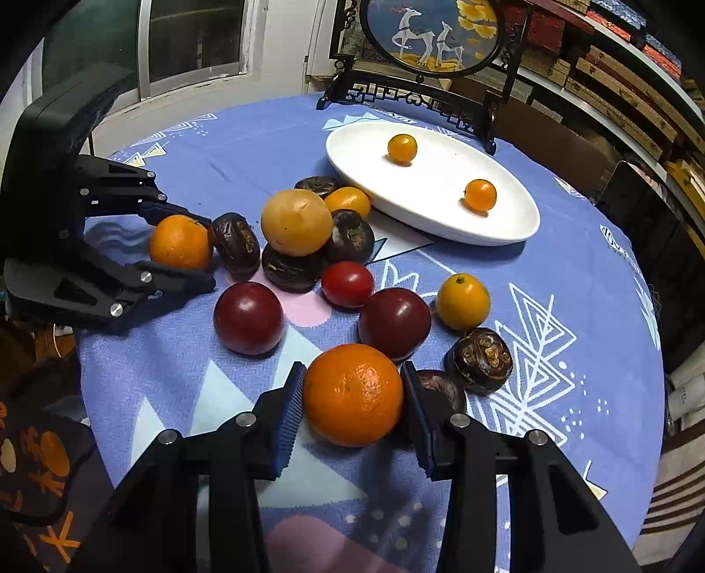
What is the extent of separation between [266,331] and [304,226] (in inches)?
2.24

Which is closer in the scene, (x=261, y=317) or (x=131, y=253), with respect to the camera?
(x=261, y=317)

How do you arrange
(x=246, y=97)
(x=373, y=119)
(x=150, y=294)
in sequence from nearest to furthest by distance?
(x=150, y=294) < (x=373, y=119) < (x=246, y=97)

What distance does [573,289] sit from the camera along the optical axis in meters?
0.23

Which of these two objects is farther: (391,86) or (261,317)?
(391,86)

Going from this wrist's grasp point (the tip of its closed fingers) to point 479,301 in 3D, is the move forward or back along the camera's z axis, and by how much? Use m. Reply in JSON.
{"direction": "forward", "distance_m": 0.022}

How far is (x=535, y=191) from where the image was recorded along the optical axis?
0.38m

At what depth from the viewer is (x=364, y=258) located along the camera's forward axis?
18.0cm

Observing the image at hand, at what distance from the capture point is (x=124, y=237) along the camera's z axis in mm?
175

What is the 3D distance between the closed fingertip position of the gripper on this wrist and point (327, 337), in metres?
0.04

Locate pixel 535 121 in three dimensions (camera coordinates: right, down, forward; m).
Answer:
(0.787, -0.777, 0.787)

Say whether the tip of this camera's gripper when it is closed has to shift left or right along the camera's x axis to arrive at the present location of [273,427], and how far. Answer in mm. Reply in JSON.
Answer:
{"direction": "left", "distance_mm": 25}

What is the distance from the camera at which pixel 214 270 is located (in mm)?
171

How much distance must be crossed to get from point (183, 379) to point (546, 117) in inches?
54.34

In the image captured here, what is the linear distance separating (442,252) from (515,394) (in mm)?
129

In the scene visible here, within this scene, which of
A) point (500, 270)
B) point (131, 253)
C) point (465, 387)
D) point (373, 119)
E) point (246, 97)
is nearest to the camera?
point (465, 387)

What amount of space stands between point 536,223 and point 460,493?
0.28 metres

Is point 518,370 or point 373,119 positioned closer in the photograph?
point 518,370

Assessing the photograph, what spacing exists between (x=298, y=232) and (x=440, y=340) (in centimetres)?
10.9

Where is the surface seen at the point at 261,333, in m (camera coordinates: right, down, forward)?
(-0.045, 0.016, 0.124)

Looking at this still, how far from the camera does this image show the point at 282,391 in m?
0.09

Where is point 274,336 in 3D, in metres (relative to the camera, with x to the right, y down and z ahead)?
(-0.040, 0.018, 0.131)

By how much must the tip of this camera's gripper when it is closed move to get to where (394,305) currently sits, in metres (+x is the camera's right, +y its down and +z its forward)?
(0.019, -0.034, 0.008)

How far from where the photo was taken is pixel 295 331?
15.4 cm

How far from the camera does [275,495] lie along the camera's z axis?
0.313ft

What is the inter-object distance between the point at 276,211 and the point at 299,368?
0.268 feet

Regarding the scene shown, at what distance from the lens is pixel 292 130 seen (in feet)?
1.16
